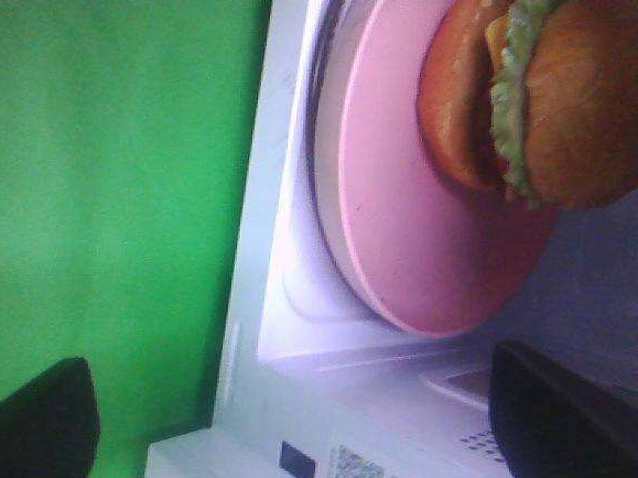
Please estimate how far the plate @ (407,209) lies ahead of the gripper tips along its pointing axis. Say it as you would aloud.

Eighteen centimetres.

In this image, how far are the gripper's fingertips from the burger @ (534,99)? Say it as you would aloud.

Eighteen centimetres.

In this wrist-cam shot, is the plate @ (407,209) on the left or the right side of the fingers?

Right.

